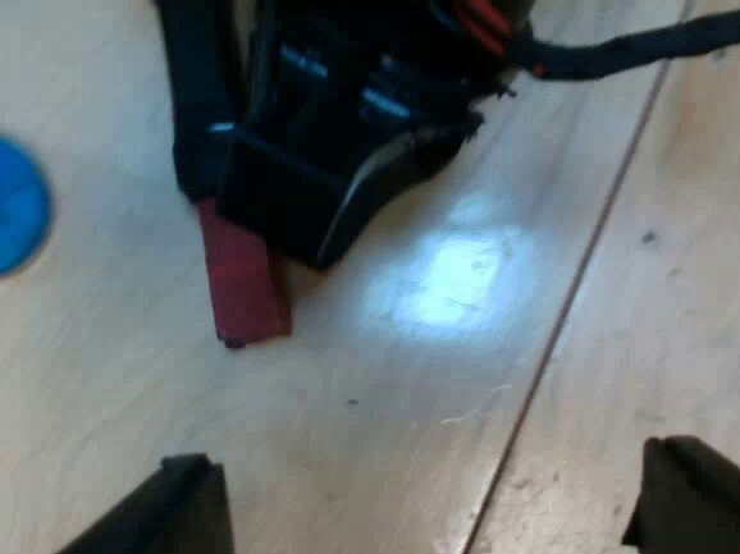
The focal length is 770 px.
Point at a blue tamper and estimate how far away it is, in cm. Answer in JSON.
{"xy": [19, 205], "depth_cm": 24.7}
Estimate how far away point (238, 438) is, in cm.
26.1
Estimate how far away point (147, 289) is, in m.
0.261
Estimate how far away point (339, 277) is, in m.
0.264
